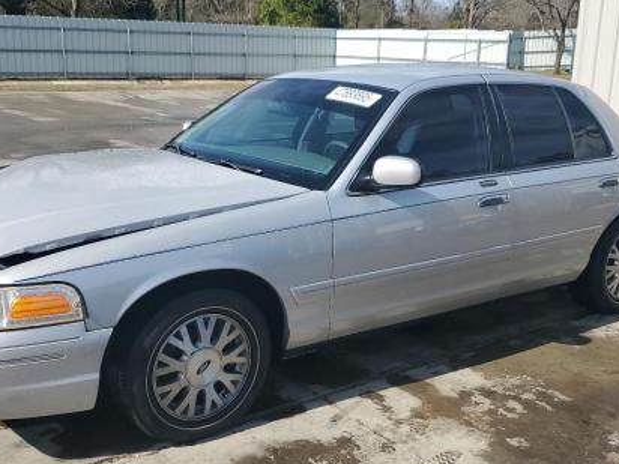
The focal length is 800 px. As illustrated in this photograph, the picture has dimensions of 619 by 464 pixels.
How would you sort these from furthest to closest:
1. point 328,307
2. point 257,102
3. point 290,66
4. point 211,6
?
point 211,6, point 290,66, point 257,102, point 328,307

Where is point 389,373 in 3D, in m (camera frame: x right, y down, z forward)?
(0.46, 0.80, 4.56)

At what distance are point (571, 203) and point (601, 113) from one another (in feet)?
2.66

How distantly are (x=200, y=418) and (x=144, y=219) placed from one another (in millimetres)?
969

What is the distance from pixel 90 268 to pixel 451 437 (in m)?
1.89

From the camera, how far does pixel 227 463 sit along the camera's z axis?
353 cm

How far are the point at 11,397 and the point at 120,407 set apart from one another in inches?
20.3

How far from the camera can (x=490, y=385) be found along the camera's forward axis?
14.7 feet

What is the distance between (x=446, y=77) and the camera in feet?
15.1

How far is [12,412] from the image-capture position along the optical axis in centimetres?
320

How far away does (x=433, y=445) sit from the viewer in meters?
3.77

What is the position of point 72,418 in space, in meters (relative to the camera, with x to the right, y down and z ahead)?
(-1.15, 0.91, 3.87)

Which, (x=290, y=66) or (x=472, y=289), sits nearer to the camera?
(x=472, y=289)

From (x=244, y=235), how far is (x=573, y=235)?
8.14ft

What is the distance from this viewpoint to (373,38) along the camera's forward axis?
3369 cm

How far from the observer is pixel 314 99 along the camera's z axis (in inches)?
181

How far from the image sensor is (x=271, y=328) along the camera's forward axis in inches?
156

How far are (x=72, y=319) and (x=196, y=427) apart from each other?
85 cm

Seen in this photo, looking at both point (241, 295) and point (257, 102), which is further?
point (257, 102)

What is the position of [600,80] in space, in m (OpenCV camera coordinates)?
(4.67, -2.43, 13.18)

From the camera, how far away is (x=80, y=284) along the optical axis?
3.20 meters

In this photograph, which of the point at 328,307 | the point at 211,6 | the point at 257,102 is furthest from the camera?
the point at 211,6

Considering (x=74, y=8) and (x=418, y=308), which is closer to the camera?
(x=418, y=308)
